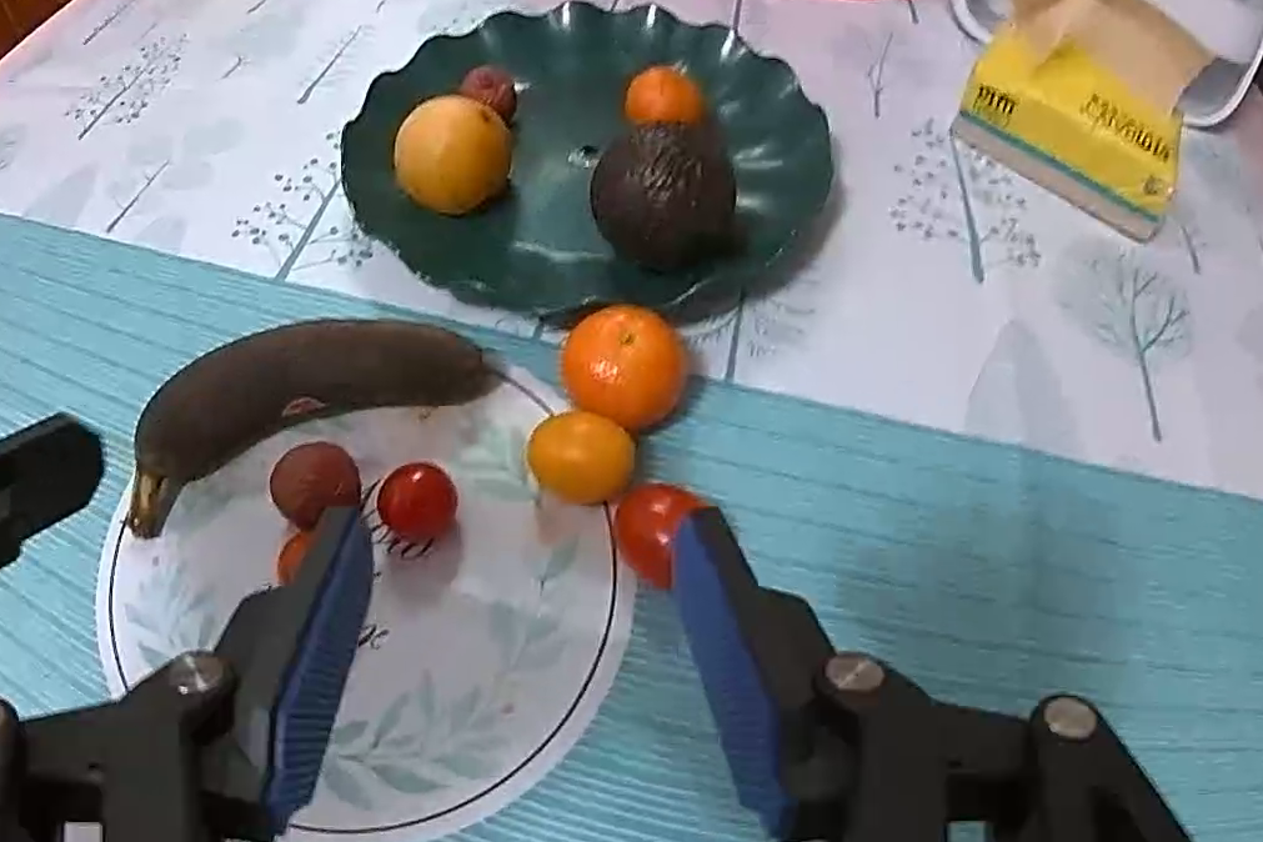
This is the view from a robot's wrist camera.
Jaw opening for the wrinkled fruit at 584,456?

Roughly 3.6 cm.

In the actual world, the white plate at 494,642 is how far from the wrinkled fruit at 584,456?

Roughly 6.9 cm.

